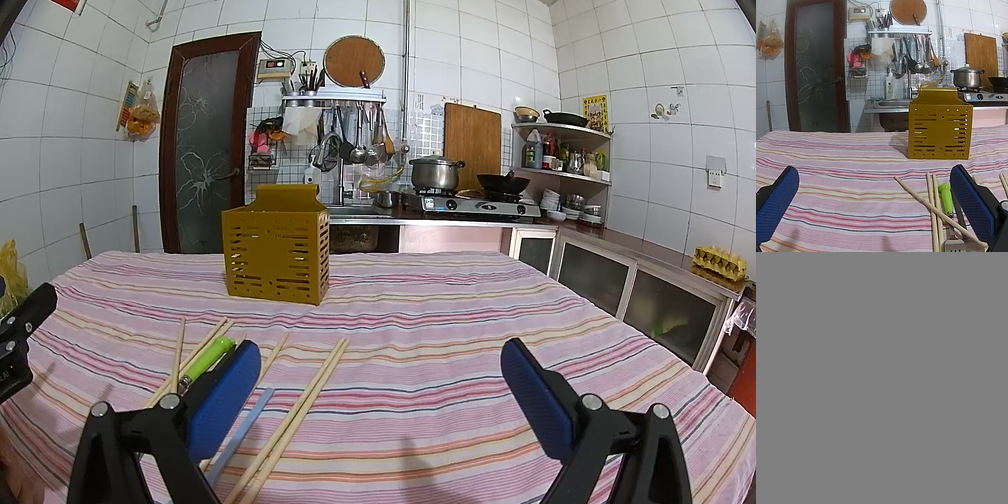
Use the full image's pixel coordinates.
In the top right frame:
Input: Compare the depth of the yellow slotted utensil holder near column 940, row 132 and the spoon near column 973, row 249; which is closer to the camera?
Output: spoon
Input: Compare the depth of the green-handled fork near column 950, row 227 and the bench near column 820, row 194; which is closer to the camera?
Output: green-handled fork
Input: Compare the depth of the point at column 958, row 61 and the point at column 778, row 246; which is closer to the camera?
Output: point at column 778, row 246
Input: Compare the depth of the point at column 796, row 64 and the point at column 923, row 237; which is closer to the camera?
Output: point at column 923, row 237
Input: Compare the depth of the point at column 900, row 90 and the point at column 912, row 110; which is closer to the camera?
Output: point at column 912, row 110
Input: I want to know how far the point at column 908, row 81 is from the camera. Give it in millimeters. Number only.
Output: 1622
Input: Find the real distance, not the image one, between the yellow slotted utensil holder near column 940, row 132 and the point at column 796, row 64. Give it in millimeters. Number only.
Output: 1697
